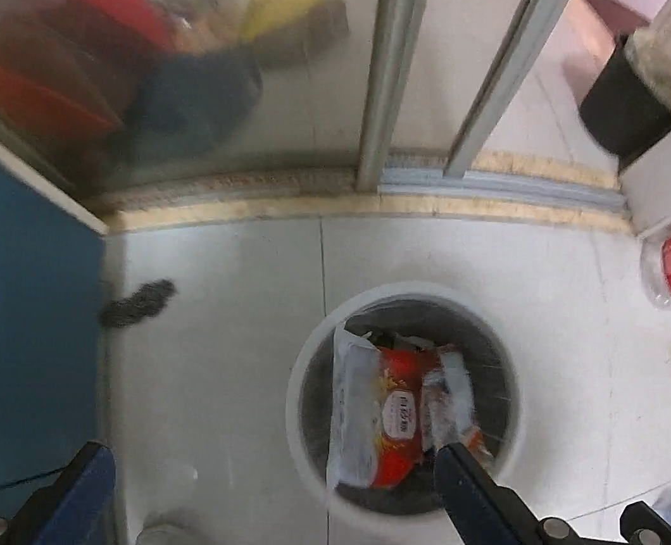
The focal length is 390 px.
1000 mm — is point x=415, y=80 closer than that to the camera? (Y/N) Y
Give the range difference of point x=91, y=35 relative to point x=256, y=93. roughly -156 mm
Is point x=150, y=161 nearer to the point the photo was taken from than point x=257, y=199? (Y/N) Y
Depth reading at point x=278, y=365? roughly 621 mm
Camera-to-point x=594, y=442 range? roughly 609 mm
